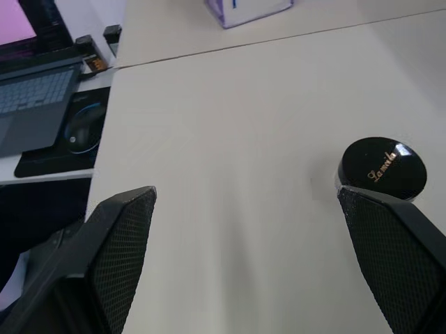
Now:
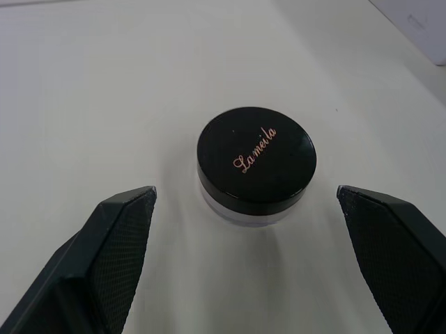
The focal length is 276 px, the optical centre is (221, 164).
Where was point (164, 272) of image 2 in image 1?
[318, 240]
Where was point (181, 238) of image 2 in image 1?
[327, 220]
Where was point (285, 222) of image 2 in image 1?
hidden
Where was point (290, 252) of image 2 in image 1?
hidden
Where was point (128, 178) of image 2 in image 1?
[287, 180]
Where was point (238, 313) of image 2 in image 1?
hidden
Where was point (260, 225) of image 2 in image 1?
hidden
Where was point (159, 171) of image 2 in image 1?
[307, 177]
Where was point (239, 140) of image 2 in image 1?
[370, 160]
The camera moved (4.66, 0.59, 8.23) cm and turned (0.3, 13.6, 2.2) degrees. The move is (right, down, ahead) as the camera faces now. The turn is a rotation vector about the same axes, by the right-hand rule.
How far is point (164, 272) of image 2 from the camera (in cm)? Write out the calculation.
In image 1: (318, 240)
Lens distortion: small
Without the rotation = (318, 240) rotated by (-0.3, -13.6, -2.2) degrees = (252, 235)
Shift in x = 252 − 164 = 88 px
Pixels from centre = 252 − 221 = 31 px
Depth = (focal length × move right − pixels from centre × move ahead) ÷ shift = (276 × 4.66 − 31 × 8.23) ÷ 88 = (1286.16 − 255.13) ÷ 88 = 1031.03 ÷ 88 = 11.7 cm
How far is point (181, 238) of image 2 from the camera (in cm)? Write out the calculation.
In image 1: (327, 220)
Lens distortion: small
Without the rotation = (327, 220) rotated by (-0.3, -13.6, -2.2) degrees = (259, 215)
Shift in x = 259 − 181 = 78 px
Pixels from centre = 259 − 221 = 38 px
Depth = (focal length × move right − pixels from centre × move ahead) ÷ shift = (276 × 4.66 − 38 × 8.23) ÷ 78 = (1286.16 − 312.74) ÷ 78 = 973.42 ÷ 78 = 12.5 cm
